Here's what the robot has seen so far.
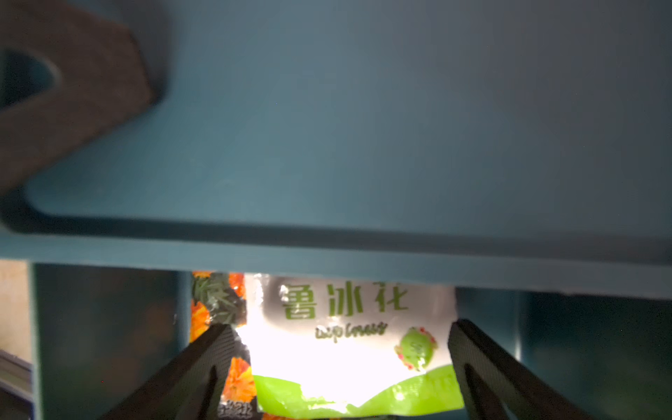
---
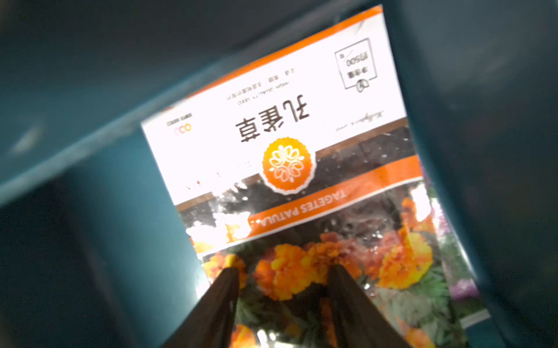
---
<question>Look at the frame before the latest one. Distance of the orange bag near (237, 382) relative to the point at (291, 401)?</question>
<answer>3.1 cm</answer>
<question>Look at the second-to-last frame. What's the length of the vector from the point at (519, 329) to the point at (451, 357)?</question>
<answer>5.7 cm</answer>
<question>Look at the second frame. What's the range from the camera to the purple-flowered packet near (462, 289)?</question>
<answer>9.6 cm</answer>
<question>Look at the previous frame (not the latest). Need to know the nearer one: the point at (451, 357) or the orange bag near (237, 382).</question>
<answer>the point at (451, 357)</answer>
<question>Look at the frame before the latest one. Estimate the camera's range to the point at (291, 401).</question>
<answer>12.2 cm</answer>
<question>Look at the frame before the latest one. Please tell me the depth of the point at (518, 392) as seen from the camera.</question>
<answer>6.1 cm</answer>
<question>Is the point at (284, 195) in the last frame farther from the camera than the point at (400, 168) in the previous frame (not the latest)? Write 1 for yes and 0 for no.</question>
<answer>1</answer>
